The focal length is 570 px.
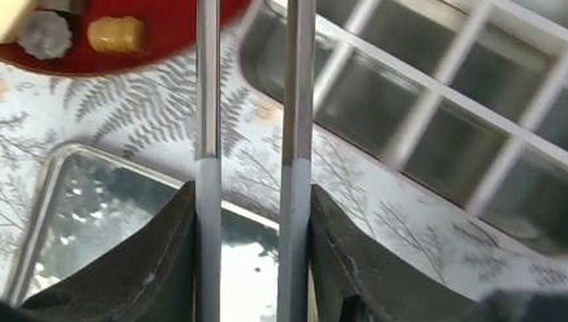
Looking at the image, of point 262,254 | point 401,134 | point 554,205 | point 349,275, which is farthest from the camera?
point 262,254

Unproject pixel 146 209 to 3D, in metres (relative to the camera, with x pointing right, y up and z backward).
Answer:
(-0.082, -0.028, -0.335)

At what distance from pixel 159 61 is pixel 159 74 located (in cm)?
3.0

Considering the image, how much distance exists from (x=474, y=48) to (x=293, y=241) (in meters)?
0.219

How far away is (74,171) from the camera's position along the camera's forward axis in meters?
0.342

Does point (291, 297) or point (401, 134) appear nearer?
point (291, 297)

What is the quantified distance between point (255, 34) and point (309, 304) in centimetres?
19.2

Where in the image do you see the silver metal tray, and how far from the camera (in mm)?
(90, 198), 341 mm

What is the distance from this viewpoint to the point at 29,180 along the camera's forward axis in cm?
35.1

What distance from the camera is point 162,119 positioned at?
0.333 m

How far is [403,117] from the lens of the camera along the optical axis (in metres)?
0.305

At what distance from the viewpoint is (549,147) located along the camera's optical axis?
0.814ft

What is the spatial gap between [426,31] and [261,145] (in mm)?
110

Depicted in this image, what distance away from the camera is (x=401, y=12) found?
30.1 cm

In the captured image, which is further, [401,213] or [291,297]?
[401,213]

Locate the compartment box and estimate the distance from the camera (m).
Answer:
(427, 153), 0.307 m

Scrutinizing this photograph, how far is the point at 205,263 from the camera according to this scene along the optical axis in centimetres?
11.6

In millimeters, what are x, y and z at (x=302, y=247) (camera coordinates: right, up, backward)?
(4, -18, -118)

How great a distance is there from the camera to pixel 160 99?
0.332 metres
